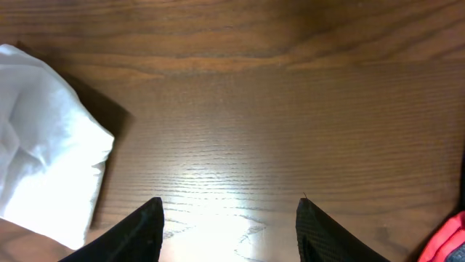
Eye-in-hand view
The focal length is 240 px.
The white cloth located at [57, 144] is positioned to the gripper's left.
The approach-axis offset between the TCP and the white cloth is 166 mm.
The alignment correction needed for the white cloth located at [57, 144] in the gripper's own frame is 202 mm to the left and 57 mm down.
